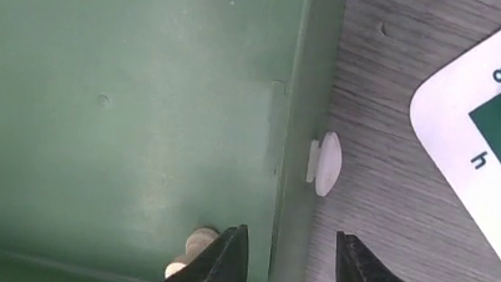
> Of right or left, which half of the picture lacks the part of the green tray seen at [117, 59]? Answer in JSON.
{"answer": "right"}
> If the robot kept only the left half of the image, would the part of the green tray seen at [117, 59] still be visible? Answer in JSON.
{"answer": "yes"}
